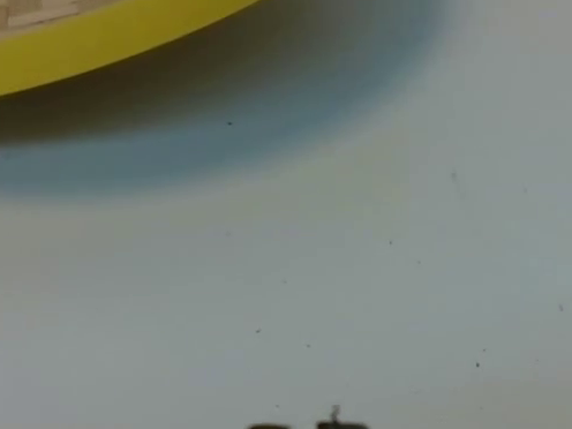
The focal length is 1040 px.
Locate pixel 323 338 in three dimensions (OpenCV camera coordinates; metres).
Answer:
(0.011, 0.037, 0.308)

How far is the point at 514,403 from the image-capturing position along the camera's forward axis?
0.937ft

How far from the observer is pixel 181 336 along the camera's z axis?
0.313 metres

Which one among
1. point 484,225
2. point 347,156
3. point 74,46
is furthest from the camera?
point 347,156

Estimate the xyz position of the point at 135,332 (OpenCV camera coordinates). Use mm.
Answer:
(-46, 36, 315)

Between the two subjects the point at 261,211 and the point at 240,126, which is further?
the point at 240,126

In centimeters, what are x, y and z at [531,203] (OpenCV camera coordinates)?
(8.2, -0.4, 34.9)

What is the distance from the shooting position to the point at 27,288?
1.092ft

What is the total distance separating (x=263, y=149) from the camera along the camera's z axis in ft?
1.255

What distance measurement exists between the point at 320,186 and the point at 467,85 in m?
0.082

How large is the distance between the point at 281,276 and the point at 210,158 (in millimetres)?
69

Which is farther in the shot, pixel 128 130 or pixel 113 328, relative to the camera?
pixel 128 130

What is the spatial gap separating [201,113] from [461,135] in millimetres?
100

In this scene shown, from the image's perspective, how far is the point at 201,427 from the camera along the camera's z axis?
285 millimetres

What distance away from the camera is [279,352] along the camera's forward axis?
305 mm

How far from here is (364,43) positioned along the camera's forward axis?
17.09 inches

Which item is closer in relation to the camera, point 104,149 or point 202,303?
point 202,303

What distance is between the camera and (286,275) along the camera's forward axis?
0.330m

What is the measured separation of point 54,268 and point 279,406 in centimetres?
9.6

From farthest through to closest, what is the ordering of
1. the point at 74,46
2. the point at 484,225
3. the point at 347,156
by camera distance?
1. the point at 347,156
2. the point at 484,225
3. the point at 74,46

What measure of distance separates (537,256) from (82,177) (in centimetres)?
16.2

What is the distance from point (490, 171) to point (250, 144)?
0.088 metres

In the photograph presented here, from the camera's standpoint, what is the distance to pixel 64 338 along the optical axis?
0.315m
